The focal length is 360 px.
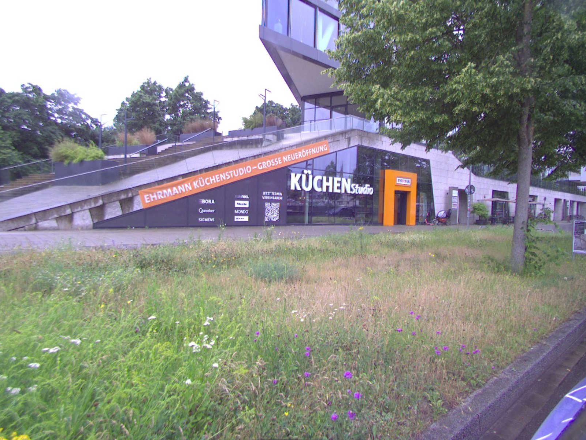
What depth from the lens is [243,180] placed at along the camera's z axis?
19208mm

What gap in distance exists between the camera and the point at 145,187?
1609cm

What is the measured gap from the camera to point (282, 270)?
6352 millimetres

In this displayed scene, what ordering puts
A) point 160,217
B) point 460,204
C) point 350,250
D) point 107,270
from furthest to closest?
point 460,204 > point 160,217 > point 350,250 > point 107,270

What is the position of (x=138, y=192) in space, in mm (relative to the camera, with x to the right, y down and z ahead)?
(-6843, -1171, 15902)

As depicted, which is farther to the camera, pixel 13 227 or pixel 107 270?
pixel 13 227

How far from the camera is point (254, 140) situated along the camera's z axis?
22.7 m

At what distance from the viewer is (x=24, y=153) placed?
3436 centimetres

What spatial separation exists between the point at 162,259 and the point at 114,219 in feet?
33.5

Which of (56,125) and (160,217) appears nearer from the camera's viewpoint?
(160,217)

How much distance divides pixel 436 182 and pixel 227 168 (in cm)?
2101

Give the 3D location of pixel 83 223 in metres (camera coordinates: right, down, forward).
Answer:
(-8.56, 0.13, 14.67)

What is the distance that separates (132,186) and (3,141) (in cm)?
2618

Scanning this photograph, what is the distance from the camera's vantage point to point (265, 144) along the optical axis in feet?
74.2

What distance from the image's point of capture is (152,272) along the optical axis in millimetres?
5942

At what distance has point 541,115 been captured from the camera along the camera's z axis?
7532mm

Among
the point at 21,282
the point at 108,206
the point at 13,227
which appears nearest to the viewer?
the point at 21,282

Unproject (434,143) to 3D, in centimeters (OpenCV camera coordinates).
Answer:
(339, -176, 874)

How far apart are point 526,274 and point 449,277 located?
1.89m

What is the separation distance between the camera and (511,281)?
21.0 feet

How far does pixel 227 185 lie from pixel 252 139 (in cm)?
514

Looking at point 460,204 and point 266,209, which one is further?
point 460,204

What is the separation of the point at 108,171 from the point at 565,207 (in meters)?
72.8
